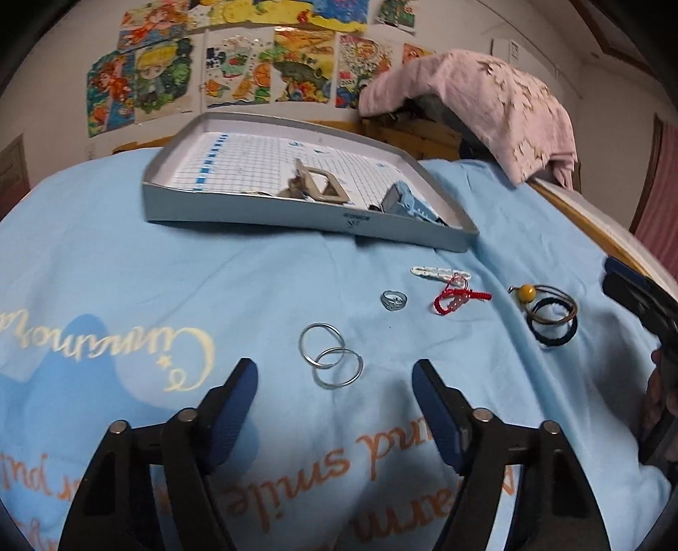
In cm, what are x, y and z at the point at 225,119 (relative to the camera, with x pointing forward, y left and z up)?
(30.3, 16.5, 26.6)

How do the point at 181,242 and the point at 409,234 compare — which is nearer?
the point at 181,242

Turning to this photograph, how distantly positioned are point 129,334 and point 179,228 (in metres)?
0.104

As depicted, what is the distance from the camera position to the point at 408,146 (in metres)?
0.826

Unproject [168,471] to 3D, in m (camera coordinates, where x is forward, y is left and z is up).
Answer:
(0.046, 0.043, -0.046)

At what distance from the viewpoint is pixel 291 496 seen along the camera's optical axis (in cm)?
8.6

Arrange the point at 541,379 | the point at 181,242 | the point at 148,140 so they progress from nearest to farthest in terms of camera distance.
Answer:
1. the point at 541,379
2. the point at 181,242
3. the point at 148,140

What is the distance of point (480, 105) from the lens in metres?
0.415

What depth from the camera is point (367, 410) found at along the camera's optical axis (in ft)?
0.400

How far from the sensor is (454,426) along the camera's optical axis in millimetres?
71

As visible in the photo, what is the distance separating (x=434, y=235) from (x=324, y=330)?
0.158 metres

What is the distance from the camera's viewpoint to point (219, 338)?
139 millimetres

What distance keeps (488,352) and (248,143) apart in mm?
363

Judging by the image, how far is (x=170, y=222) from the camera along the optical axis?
185 millimetres

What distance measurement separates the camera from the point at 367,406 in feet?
0.408

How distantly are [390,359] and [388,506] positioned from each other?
88 mm

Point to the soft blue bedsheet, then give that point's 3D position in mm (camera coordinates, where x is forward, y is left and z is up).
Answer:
(237, 288), at (168, 66, 5)

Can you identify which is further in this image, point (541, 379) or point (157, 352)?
point (541, 379)
